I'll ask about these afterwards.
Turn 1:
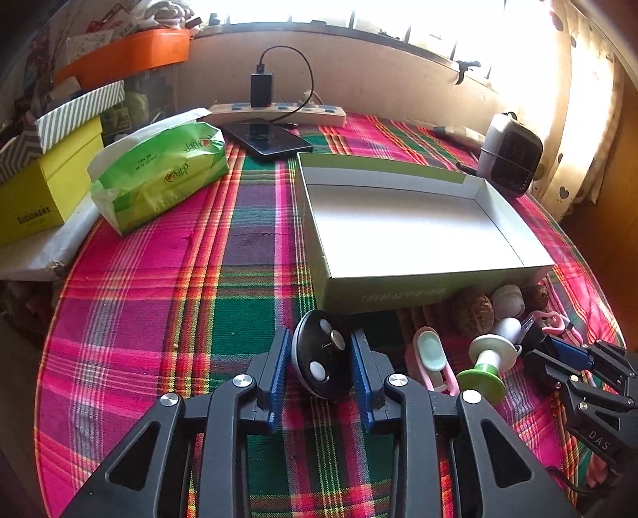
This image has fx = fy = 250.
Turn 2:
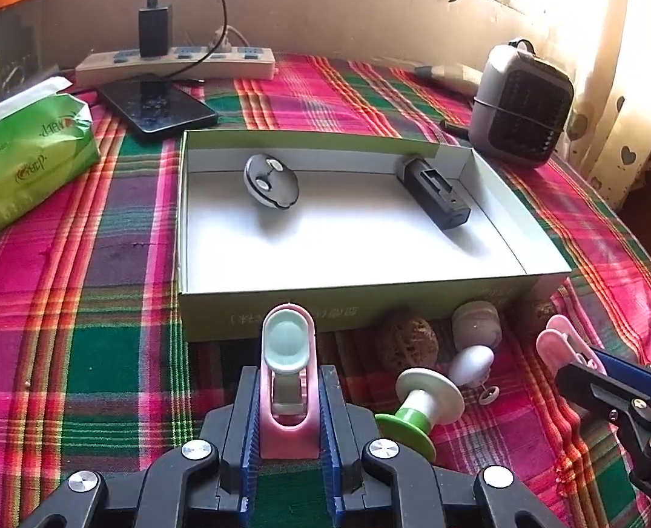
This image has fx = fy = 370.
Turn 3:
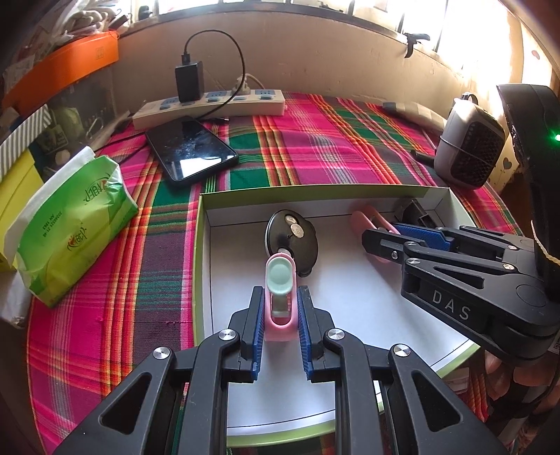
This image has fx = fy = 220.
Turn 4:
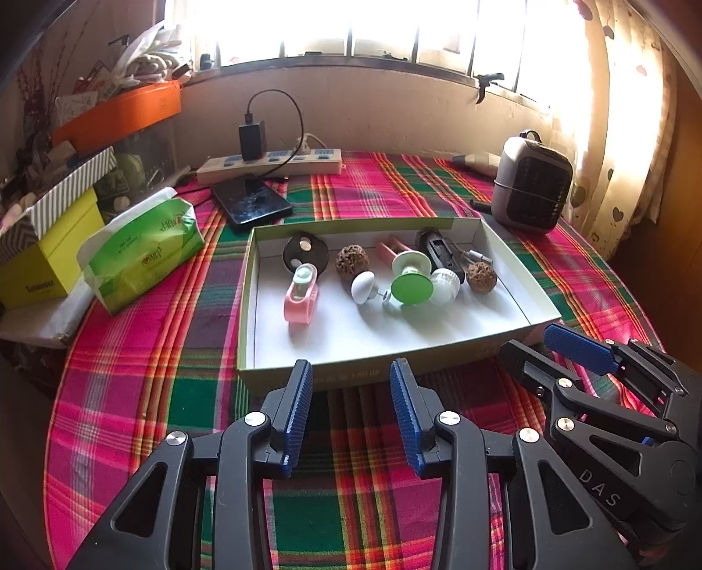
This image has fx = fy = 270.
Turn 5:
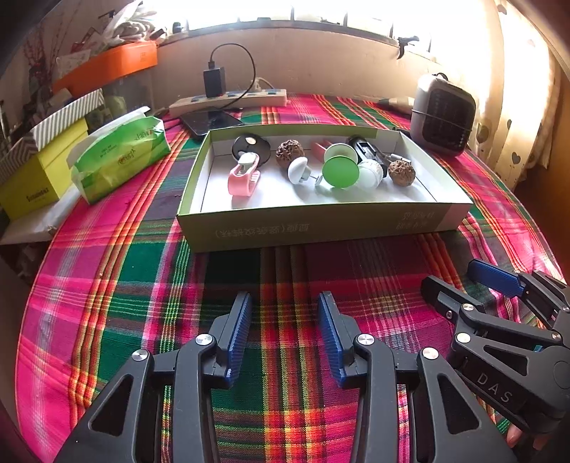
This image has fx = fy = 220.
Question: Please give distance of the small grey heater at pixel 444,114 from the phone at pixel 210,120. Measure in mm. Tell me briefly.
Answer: About 379 mm, straight-line.

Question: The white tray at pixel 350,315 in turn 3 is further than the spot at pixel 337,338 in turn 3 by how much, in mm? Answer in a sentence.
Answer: The white tray at pixel 350,315 in turn 3 is 55 mm farther back.

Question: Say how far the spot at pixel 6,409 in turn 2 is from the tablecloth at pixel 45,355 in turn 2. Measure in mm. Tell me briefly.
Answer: About 35 mm apart.

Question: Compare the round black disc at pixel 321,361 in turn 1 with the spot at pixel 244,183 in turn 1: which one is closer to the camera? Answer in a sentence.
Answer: The round black disc at pixel 321,361 in turn 1 is closer to the camera.

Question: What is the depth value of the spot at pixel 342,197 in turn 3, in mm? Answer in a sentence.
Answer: The spot at pixel 342,197 in turn 3 sits about 162 mm away.

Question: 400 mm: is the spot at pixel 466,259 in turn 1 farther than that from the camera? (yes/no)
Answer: No

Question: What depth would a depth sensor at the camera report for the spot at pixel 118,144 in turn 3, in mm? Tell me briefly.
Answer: About 246 mm.

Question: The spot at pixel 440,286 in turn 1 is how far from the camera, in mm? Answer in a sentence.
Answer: It's 139 mm away.

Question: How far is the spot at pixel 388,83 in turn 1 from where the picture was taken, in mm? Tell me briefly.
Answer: Close to 450 mm.

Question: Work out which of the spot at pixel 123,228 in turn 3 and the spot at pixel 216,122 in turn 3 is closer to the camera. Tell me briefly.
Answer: The spot at pixel 123,228 in turn 3, I think.

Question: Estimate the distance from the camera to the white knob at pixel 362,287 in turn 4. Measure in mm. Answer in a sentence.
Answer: The depth is 202 mm.

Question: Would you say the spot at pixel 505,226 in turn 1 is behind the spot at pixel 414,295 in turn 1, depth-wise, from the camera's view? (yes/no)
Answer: Yes

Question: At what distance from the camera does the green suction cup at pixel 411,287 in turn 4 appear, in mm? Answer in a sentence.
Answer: It's about 206 mm away.

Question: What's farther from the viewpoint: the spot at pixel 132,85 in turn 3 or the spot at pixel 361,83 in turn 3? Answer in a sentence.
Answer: The more distant is the spot at pixel 361,83 in turn 3.

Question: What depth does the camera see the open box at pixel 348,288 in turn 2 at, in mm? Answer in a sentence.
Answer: It's 162 mm away.

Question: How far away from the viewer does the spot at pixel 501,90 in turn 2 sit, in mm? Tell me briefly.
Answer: Around 333 mm.

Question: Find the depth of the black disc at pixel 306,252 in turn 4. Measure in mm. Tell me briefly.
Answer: 224 mm from the camera.

